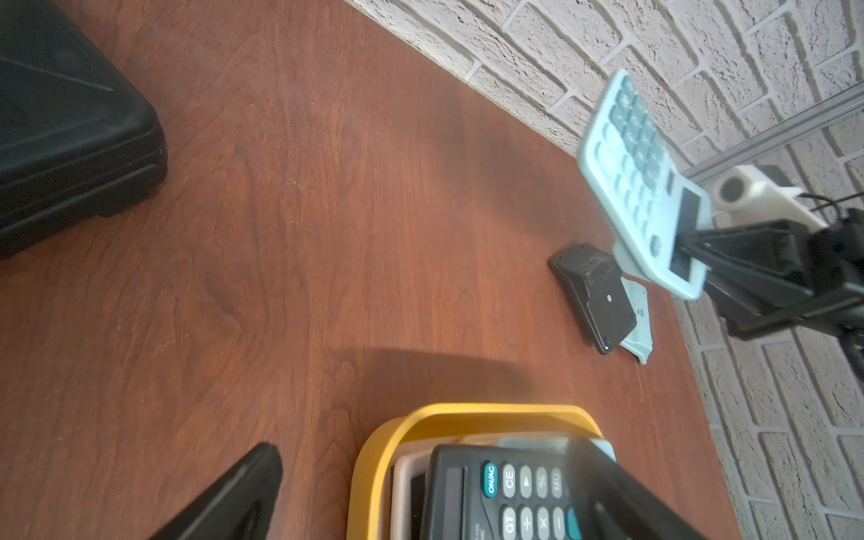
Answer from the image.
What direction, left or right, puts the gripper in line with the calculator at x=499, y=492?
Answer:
right
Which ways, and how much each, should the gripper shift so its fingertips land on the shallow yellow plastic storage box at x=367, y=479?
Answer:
left 1.3 inches, down 3.6 inches, forward 1.9 inches
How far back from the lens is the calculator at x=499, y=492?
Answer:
about 7.1 inches
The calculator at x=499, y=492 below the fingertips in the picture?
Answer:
yes
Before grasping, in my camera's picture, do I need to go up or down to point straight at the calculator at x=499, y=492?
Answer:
down
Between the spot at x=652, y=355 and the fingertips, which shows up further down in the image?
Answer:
the fingertips
